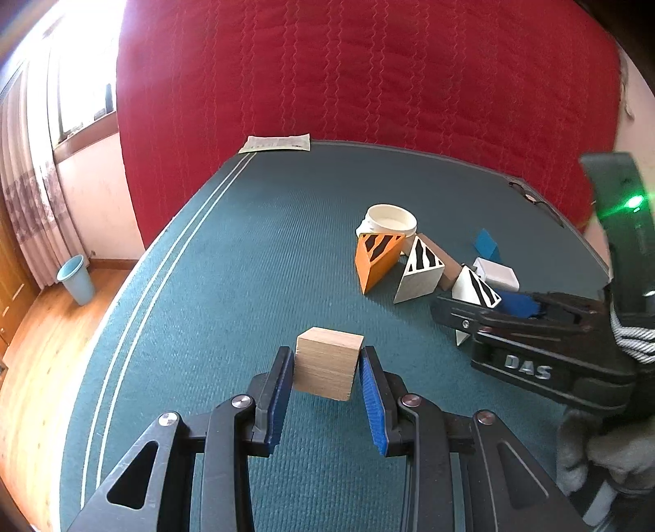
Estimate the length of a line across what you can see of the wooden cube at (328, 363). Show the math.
True span ≈ 3.0 cm
Edge pixels: (294, 357), (355, 369)
Span in the image = √((355 - 294)² + (369 - 357)²) = 62 px
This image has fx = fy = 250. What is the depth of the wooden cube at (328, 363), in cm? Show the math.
Depth = focal length · true span / span in the image = 250 · 3.0 / 62 = 12.1 cm
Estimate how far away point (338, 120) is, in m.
0.503
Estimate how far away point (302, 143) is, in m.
0.477
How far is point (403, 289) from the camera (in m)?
0.178
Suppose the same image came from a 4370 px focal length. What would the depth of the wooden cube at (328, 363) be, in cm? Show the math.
Depth = focal length · true span / span in the image = 4370 · 3.0 / 62 = 211.5 cm
